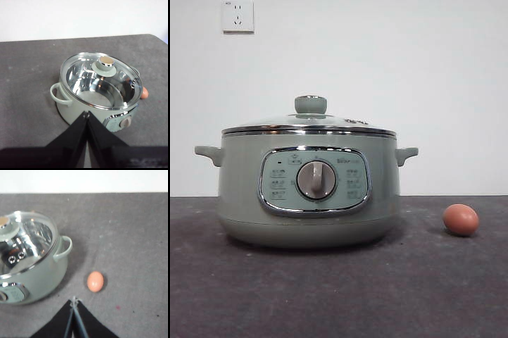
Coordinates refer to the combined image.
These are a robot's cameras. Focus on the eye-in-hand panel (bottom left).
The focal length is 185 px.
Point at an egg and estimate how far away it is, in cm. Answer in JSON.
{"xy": [95, 281], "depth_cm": 46.6}
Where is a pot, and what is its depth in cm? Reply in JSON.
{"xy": [19, 264], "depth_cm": 55.4}
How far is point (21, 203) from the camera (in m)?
0.843
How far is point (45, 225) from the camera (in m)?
0.496
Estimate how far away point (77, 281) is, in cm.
51.9
